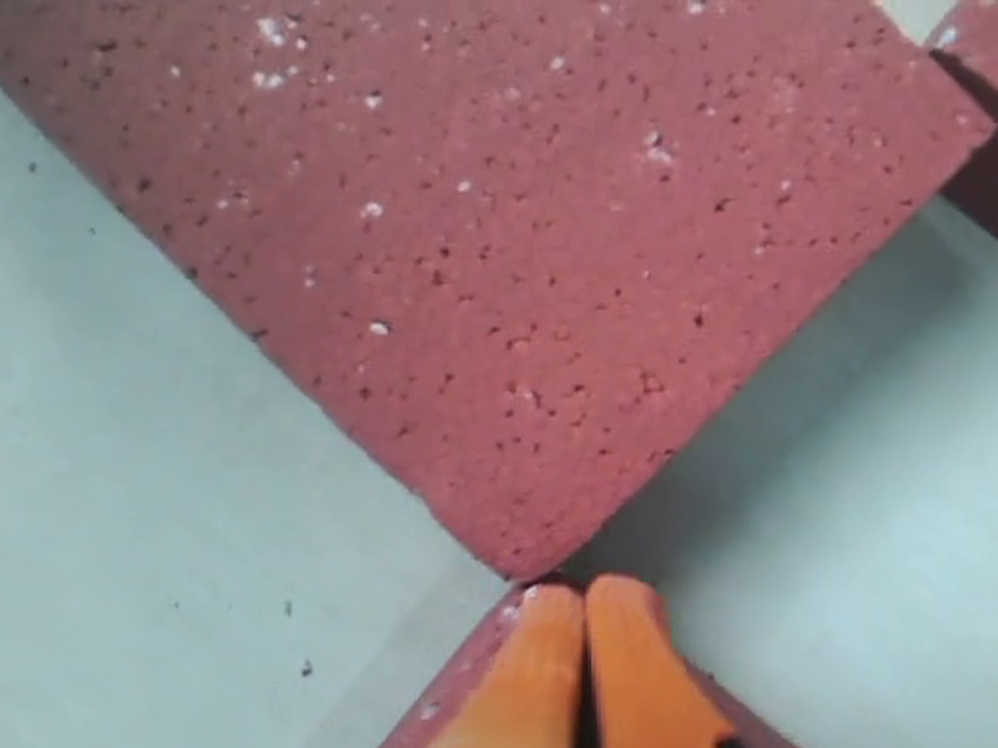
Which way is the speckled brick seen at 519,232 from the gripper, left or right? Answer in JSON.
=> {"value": "left"}
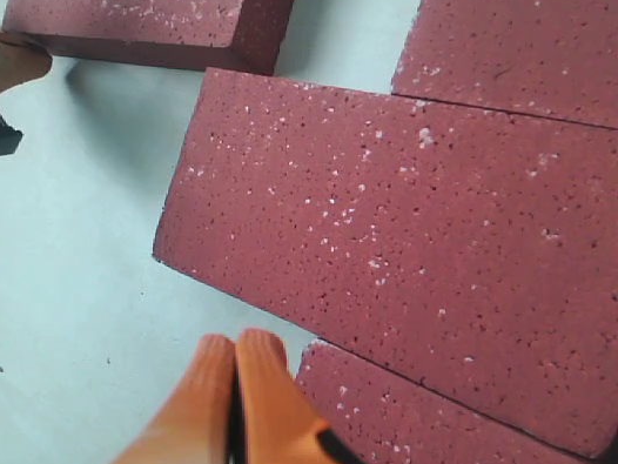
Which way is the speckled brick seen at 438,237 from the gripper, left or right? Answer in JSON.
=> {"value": "right"}
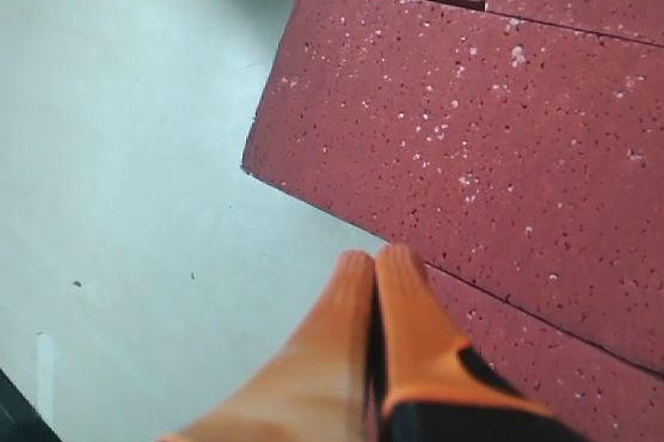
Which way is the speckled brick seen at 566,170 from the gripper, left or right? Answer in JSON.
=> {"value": "right"}
